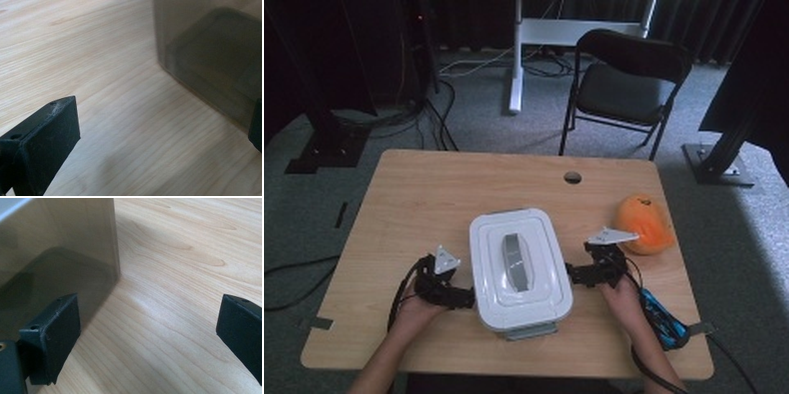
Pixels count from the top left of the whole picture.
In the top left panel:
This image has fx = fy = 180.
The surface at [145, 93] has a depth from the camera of 0.145 metres.
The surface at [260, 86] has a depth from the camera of 0.089 metres.
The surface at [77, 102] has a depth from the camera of 0.147 metres.
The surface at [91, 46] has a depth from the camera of 0.177 metres.
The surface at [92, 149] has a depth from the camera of 0.127 metres.
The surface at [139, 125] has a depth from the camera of 0.132 metres.
